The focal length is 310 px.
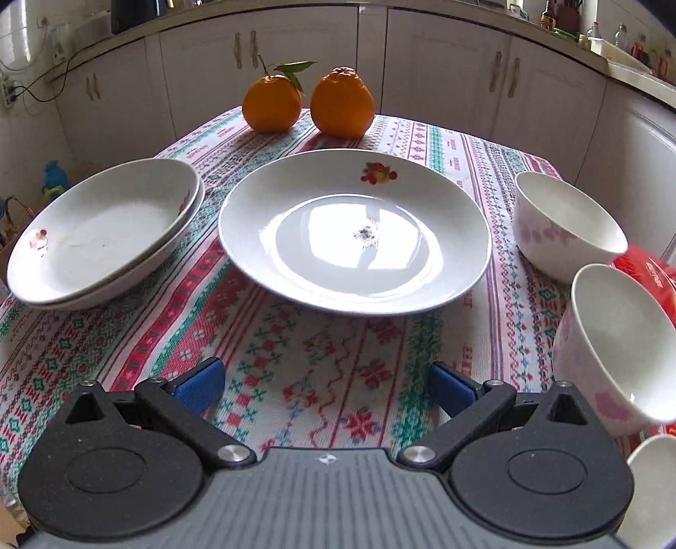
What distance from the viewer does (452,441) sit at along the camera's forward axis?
6.1 cm

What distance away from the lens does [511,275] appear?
209 millimetres

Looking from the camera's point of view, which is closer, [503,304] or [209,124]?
[503,304]

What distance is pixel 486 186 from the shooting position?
0.306 m

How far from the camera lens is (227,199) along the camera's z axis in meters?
0.204

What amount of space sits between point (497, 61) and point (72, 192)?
1.070m

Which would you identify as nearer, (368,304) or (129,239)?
(368,304)

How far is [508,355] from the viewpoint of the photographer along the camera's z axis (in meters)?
0.163

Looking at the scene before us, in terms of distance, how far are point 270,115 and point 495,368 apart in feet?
1.225

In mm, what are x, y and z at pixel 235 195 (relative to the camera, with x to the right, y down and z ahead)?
(-66, -68, 213)

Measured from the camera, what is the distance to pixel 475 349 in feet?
0.547

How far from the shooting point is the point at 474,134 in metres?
0.870

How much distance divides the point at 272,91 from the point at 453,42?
2.427 feet

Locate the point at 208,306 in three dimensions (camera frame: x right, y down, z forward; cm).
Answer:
(-7.3, 1.0, 18.3)

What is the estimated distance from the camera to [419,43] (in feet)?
2.301

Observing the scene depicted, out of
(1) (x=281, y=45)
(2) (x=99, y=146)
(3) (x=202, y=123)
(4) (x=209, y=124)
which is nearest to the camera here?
(4) (x=209, y=124)

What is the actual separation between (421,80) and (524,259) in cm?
85.7

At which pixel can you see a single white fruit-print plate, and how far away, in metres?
(355, 228), 0.238 metres
